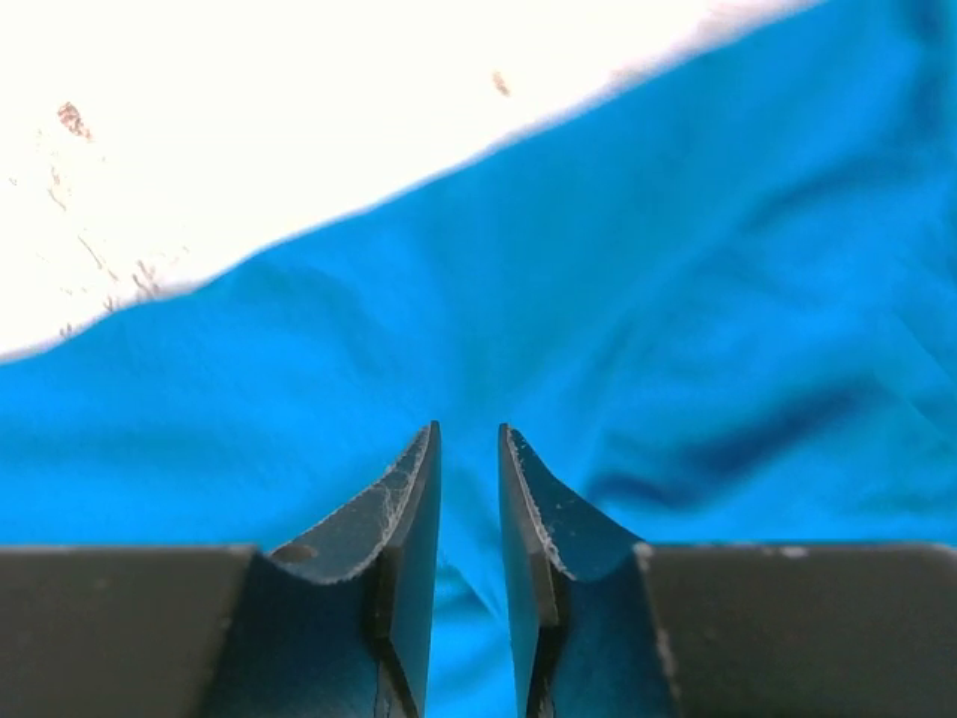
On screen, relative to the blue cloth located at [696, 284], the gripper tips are lower.
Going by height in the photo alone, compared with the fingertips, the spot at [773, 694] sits lower.
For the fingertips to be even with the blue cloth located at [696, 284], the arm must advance 0.06 m.
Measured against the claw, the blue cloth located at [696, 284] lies right.
